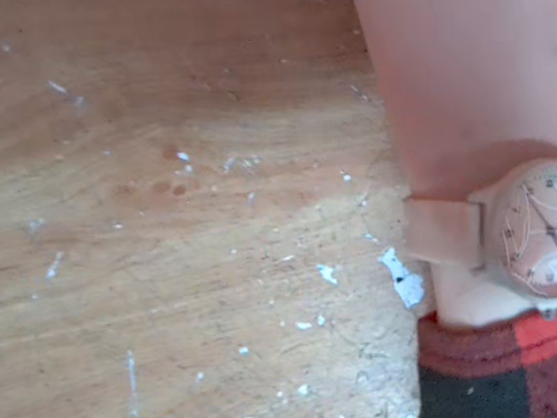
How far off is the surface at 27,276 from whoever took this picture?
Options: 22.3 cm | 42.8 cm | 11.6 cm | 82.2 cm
22.3 cm
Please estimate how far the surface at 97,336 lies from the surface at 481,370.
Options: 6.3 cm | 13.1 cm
13.1 cm
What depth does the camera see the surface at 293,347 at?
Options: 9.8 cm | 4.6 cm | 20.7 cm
20.7 cm
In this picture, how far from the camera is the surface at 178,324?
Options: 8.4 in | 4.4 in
8.4 in
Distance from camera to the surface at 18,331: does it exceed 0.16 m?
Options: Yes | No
Yes
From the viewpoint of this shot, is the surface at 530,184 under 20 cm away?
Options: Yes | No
Yes
